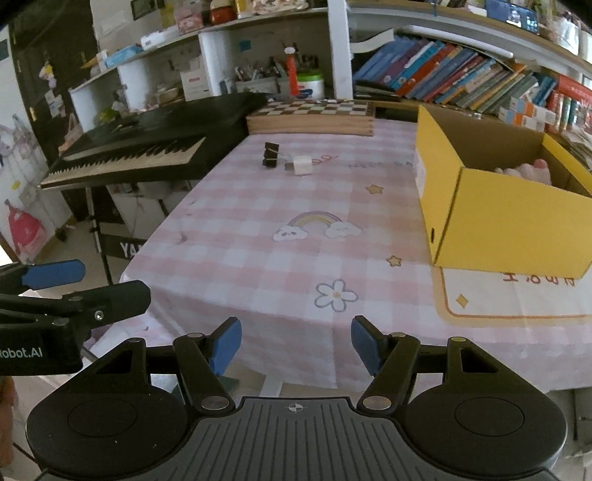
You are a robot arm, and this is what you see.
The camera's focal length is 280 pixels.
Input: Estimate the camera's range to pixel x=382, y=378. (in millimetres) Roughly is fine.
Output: Approx. 66 mm.
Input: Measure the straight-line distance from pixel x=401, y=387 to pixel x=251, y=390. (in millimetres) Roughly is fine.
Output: Approx. 975 mm.
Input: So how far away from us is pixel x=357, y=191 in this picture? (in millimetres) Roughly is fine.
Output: Approx. 381 mm.
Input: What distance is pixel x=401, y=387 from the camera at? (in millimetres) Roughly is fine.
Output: Approx. 61 mm.
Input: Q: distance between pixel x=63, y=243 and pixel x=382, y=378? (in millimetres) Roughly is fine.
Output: Approx. 2572 mm.
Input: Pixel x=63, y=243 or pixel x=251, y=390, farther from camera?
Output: Pixel x=63, y=243.
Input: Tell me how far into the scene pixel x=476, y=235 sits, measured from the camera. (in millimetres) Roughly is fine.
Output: Approx. 226 mm.
